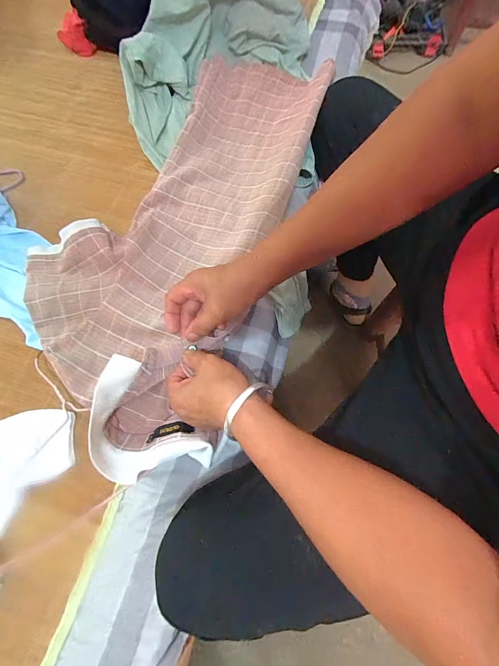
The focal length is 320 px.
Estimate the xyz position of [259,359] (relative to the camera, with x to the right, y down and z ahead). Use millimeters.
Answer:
(13, 36, 442)

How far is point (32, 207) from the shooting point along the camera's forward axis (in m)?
0.54

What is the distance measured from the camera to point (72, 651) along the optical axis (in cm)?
33.2

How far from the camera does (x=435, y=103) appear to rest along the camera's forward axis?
0.26 m

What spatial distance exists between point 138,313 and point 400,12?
1764 millimetres

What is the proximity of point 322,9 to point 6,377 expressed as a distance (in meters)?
0.91

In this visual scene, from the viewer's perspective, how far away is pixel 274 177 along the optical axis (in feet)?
1.58

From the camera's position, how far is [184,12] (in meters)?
0.53

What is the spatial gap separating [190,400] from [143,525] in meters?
0.17

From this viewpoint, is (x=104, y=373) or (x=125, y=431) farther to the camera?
(x=125, y=431)

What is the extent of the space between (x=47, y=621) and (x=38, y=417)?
21.9 cm

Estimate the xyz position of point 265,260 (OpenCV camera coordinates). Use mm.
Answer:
(17, -74, 330)

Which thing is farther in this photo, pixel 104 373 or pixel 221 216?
pixel 221 216

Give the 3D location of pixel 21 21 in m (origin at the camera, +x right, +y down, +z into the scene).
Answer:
(-0.479, -0.654, 0.679)

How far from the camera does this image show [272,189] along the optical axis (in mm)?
471

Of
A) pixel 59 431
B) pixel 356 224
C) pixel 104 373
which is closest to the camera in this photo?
pixel 356 224

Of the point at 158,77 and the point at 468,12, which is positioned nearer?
the point at 158,77

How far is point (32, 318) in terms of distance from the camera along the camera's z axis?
440 mm

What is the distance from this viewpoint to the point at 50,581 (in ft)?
1.18

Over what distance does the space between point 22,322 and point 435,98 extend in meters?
0.54

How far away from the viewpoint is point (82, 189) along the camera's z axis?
54.4cm

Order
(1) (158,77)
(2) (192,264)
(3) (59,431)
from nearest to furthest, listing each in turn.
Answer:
(3) (59,431), (2) (192,264), (1) (158,77)

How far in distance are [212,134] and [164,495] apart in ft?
1.83
